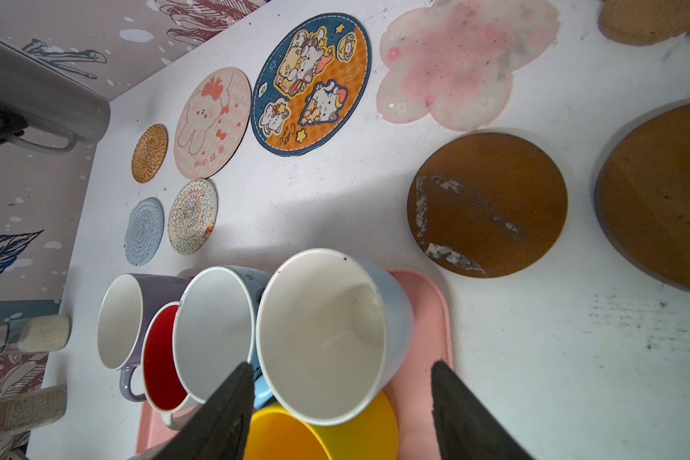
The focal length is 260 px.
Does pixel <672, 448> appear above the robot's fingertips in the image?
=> No.
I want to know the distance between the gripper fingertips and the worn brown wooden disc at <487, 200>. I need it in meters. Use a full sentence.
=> The straight-line distance between the gripper tips and the worn brown wooden disc at <487, 200> is 0.170 metres.
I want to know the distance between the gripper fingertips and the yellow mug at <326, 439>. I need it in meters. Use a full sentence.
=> The straight-line distance between the gripper tips and the yellow mug at <326, 439> is 0.061 metres.
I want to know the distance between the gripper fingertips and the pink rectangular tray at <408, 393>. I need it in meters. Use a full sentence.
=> The straight-line distance between the gripper tips and the pink rectangular tray at <408, 393> is 0.143 metres.
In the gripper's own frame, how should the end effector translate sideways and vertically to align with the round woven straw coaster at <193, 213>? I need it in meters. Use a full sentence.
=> To line the gripper up with the round woven straw coaster at <193, 213> in its own frame, it should move 0.218 metres left and 0.063 metres down.
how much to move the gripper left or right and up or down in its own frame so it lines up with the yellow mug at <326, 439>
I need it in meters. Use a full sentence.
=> In the gripper frame, pointing the fingers straight at the yellow mug at <326, 439> calls for a shift of 0.008 metres left and 0.060 metres down.
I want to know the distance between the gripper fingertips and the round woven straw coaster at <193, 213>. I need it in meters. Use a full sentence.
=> The straight-line distance between the gripper tips and the round woven straw coaster at <193, 213> is 0.362 metres.
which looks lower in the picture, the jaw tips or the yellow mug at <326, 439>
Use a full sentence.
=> In the picture, the yellow mug at <326, 439> appears lower than the jaw tips.
